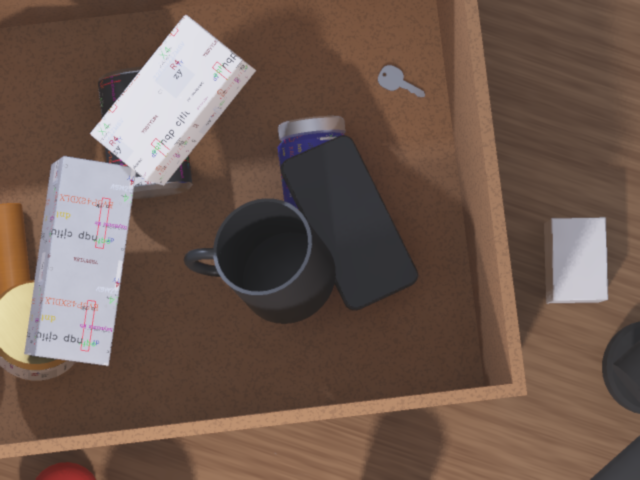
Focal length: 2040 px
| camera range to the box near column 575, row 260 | 1.82 metres. |
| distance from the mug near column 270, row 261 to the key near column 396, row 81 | 0.22 metres. |
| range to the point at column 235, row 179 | 1.87 metres. |
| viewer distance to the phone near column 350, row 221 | 1.79 metres. |
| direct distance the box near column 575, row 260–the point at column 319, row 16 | 0.33 metres. |
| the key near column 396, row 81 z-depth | 1.88 metres. |
